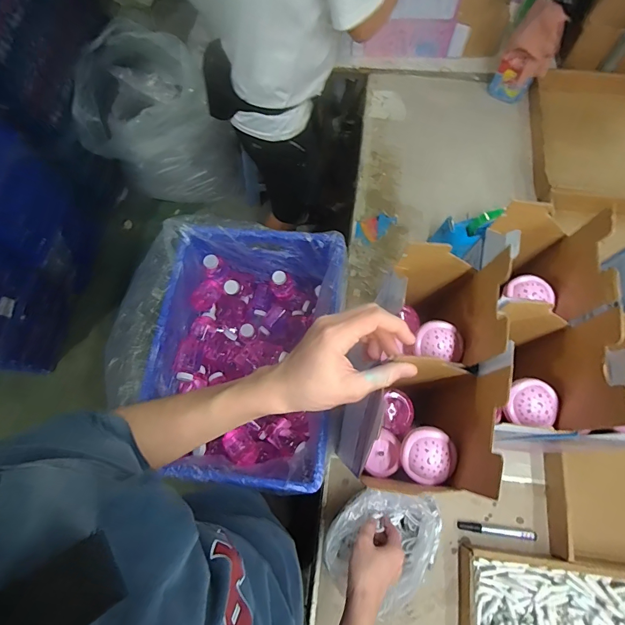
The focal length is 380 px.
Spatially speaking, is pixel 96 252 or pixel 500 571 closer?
pixel 500 571

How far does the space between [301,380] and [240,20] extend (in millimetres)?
848

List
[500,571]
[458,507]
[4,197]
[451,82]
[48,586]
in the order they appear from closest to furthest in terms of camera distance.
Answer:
[48,586], [500,571], [458,507], [451,82], [4,197]

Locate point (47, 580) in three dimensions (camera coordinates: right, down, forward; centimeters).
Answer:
(-11.5, 11.6, 16.6)

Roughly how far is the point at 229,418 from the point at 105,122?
1.617 meters

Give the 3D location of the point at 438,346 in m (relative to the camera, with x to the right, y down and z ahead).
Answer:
(0.136, 0.037, 0.416)

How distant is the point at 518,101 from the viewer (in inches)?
39.41

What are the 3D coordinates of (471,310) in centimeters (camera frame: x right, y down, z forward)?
(17.5, -0.2, 42.1)

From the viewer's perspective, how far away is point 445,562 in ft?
2.278

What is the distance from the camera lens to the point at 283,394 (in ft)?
1.143

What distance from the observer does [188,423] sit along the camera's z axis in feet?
1.211

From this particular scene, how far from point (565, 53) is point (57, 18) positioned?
1645 mm

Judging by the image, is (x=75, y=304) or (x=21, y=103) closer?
(x=21, y=103)

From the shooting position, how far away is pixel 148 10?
1432 mm

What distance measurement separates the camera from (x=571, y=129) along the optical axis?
1.092m

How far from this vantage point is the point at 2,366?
1.430 metres

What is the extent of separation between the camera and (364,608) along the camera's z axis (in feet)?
1.602

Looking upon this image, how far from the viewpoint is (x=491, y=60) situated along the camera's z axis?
1064 mm

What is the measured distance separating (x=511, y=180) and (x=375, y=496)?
792 mm

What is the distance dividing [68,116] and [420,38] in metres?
1.303

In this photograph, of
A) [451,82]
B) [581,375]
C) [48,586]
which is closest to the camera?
[48,586]

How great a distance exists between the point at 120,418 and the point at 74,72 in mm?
1559
